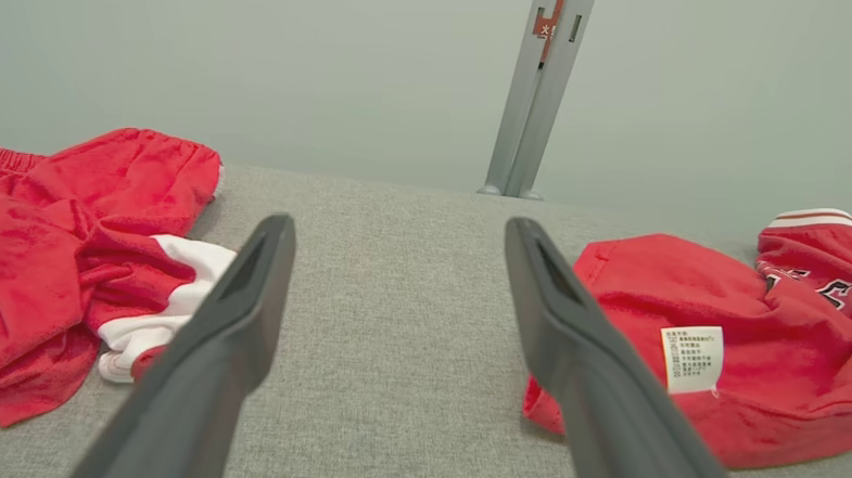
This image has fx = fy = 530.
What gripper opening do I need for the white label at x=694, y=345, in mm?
25 millimeters
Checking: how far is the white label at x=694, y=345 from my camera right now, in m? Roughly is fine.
0.24 meters
